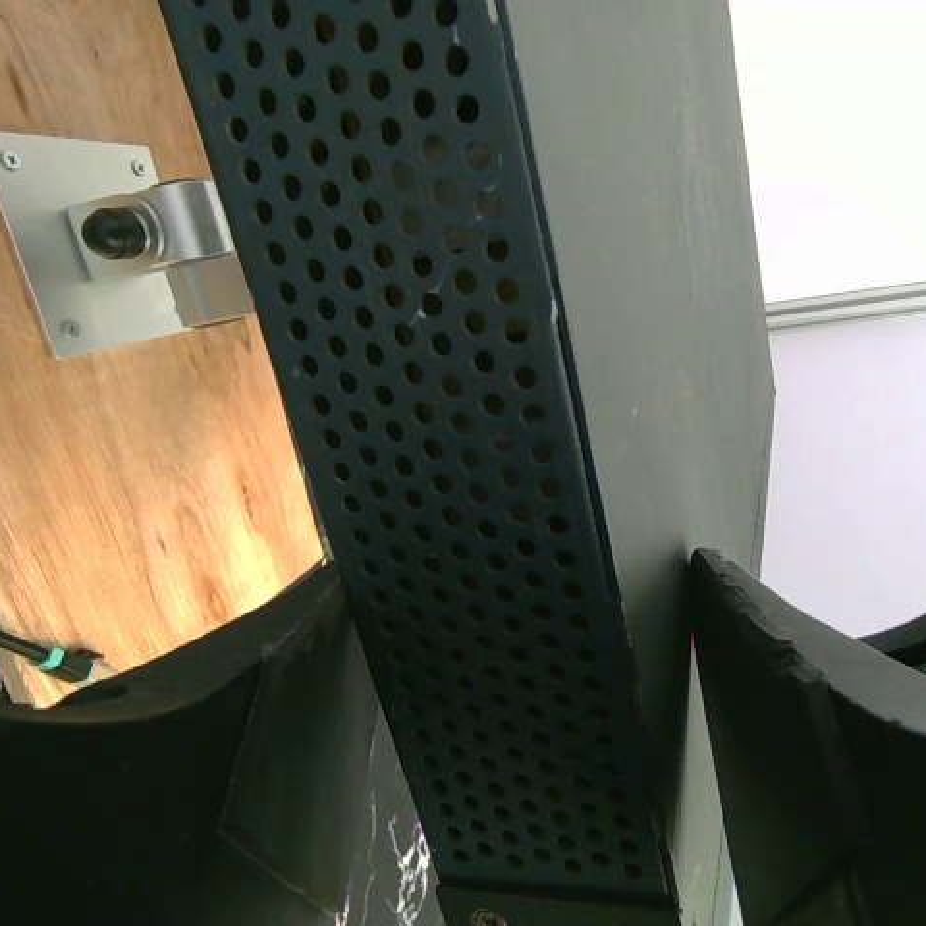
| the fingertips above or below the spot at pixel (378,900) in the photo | Above |
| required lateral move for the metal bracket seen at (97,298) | Left |
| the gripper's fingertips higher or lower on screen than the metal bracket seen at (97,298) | Lower |
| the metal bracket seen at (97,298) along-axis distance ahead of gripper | 0.221 m |
